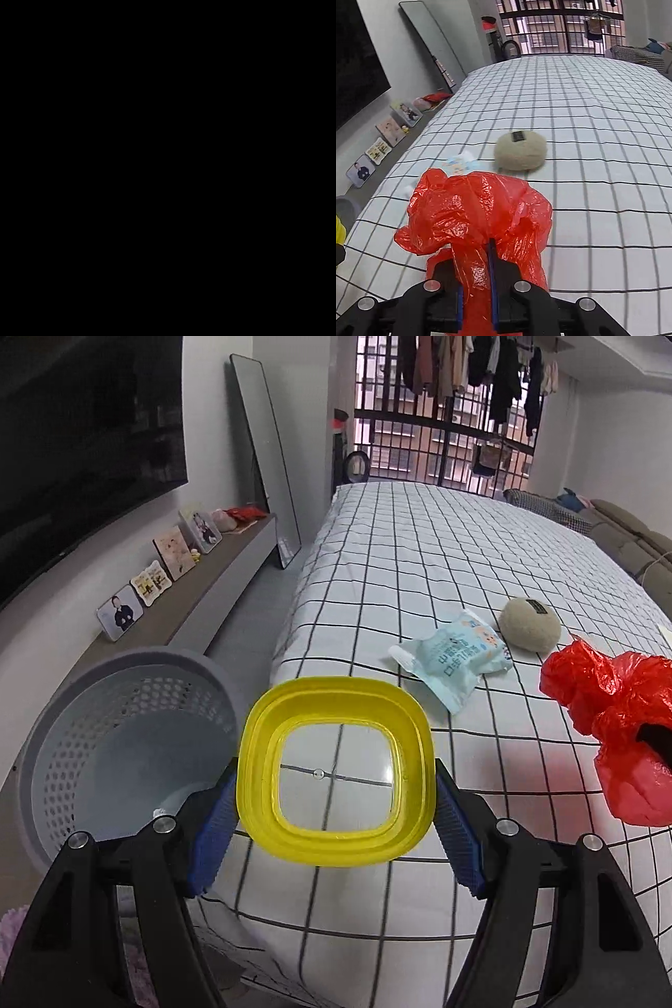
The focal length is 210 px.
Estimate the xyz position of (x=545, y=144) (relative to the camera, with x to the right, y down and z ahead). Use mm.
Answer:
(57, -33, 279)

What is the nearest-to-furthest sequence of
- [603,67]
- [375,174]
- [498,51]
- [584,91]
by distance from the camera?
1. [584,91]
2. [603,67]
3. [375,174]
4. [498,51]

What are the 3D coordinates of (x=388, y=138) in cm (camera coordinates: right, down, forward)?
(-72.6, -20.8, 118.9)

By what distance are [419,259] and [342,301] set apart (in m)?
0.122

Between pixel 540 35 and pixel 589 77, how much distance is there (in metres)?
3.498

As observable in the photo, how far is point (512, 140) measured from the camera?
0.903 ft

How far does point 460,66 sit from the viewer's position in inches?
81.73

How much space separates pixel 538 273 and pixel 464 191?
0.064m

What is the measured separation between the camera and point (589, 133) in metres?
0.339

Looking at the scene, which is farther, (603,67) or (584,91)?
(603,67)

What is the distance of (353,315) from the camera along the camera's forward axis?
0.043m

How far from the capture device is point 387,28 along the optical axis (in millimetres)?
1223

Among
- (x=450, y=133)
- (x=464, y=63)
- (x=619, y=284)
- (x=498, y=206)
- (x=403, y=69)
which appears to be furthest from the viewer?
(x=464, y=63)

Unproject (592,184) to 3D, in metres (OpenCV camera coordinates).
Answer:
(0.113, 0.018, 0.248)

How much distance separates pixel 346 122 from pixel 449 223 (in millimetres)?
1265

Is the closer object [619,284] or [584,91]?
[619,284]

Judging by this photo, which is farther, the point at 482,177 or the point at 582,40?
the point at 582,40

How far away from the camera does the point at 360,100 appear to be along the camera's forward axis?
0.978 meters

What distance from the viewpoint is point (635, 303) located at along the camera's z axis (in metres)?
0.130

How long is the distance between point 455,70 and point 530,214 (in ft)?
7.260

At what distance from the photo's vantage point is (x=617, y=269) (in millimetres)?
160

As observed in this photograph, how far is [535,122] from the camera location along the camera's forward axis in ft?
1.283
